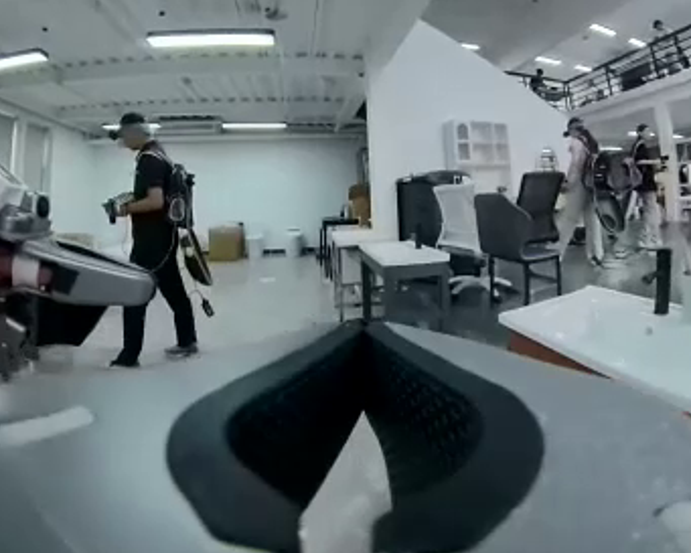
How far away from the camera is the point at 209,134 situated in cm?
512.3

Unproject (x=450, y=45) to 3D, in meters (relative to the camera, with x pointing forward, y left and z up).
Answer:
(3.429, -1.543, 3.249)

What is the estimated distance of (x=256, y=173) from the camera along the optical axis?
18.444 ft

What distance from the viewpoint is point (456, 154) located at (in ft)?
12.050

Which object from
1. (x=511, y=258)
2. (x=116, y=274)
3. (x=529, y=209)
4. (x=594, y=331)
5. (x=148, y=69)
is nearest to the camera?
(x=116, y=274)

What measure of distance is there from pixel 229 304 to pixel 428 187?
250.1 cm

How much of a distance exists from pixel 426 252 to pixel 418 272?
0.275m

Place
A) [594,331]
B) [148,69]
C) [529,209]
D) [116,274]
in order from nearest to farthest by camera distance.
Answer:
[116,274]
[594,331]
[529,209]
[148,69]

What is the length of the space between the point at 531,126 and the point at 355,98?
2.849 metres

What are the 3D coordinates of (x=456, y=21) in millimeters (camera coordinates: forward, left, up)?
(5353, -2701, 5932)

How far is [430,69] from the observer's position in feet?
11.250

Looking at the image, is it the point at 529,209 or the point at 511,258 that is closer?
the point at 511,258

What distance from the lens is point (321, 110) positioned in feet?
15.092

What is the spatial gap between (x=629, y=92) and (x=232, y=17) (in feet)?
22.236

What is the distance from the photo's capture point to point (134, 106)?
4.097 meters

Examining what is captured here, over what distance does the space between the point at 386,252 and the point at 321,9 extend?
2.171 m

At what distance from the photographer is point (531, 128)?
3.914 m

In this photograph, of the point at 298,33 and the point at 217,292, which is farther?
the point at 217,292

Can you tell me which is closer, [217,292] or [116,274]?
[116,274]

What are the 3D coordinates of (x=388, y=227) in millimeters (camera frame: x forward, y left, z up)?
(3150, -439, 491)

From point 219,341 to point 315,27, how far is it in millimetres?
3014

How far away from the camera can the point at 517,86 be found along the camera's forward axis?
12.397ft

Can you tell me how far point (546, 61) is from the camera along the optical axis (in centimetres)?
531.8
